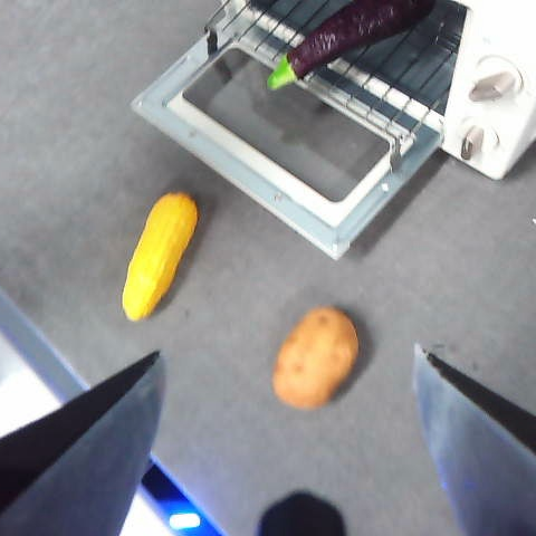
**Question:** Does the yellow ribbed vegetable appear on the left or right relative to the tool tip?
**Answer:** The yellow ribbed vegetable lies to the gripper's left.

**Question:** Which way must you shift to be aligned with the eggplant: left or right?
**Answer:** Measured against the claw, the eggplant lies right.

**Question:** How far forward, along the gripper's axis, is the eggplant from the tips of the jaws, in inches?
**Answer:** The approach-axis offset between the TCP and the eggplant is 14.9 inches.

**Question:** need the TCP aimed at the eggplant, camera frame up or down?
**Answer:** In my own camera frame, to point at the eggplant I have to go up.

